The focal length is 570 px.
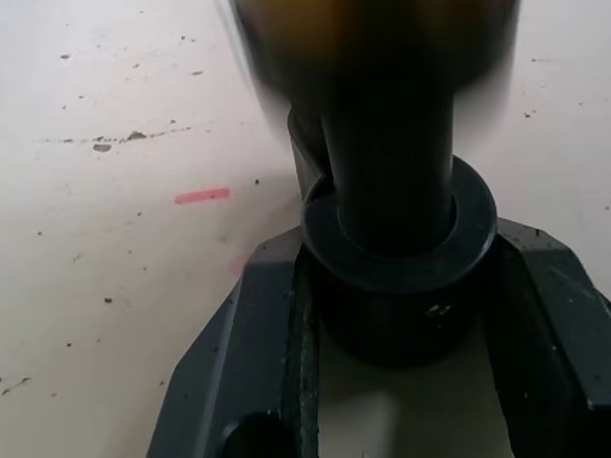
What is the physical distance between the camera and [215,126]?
13.2cm

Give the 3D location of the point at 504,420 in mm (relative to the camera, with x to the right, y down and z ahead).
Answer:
(31, 29, 87)

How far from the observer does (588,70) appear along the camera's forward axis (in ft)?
0.427

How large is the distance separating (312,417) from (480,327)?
3.4cm

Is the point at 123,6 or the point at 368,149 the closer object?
the point at 368,149

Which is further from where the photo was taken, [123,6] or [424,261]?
[123,6]

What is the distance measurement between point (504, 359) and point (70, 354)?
73 mm

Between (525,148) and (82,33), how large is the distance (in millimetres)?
126

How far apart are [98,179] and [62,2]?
0.079m

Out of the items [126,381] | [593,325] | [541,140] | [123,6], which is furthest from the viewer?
[123,6]

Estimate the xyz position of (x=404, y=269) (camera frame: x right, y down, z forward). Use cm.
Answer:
(1.4, 0.6, 7.7)

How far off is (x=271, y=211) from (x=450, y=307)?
4.8 centimetres

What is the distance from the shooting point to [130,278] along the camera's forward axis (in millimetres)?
111

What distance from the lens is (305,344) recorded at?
7.2cm

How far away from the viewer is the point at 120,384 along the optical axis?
0.099m

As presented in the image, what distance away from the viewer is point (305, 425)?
0.069 m

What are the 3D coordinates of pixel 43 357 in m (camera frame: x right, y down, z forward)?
(-0.046, 0.022, 0.104)

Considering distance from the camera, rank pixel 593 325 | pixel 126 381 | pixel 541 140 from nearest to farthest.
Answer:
1. pixel 593 325
2. pixel 126 381
3. pixel 541 140

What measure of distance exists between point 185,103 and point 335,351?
2.93 inches

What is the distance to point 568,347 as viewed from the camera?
6.2cm

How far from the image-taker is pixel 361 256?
79 millimetres

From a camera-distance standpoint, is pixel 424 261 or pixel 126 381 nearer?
pixel 424 261

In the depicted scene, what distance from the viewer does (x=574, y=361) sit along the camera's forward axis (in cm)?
6.1
